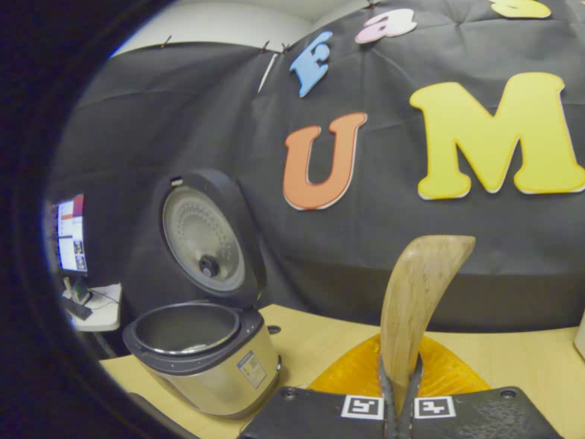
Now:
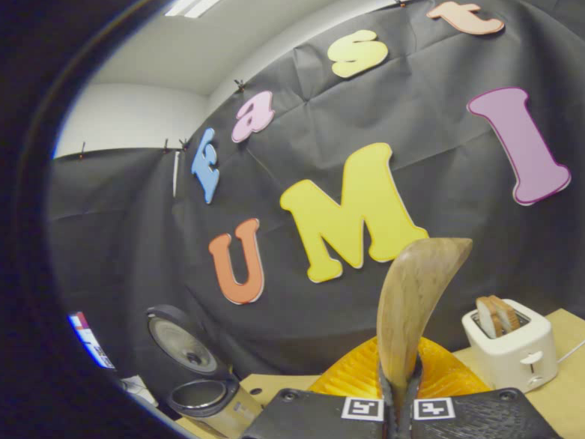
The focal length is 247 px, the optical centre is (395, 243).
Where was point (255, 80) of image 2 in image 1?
[389, 1]
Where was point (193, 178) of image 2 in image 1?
[290, 74]
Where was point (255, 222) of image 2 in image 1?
[362, 116]
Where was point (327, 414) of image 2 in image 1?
on the gripper
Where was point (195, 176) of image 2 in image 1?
[294, 72]
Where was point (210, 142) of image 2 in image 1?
[323, 43]
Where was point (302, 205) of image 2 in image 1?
[440, 106]
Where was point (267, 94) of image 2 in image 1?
[407, 11]
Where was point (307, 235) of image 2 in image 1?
[436, 139]
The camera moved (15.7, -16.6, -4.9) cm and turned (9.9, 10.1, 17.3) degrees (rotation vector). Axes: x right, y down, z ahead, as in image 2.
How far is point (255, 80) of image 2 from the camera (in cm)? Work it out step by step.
Match in image 1: (389, 1)
Lens distortion: too large to triangulate
Depth ≈ 69.5 cm
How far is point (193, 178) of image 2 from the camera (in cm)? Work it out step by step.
Match in image 1: (290, 74)
Lens distortion: too large to triangulate
Depth ≈ 80.7 cm
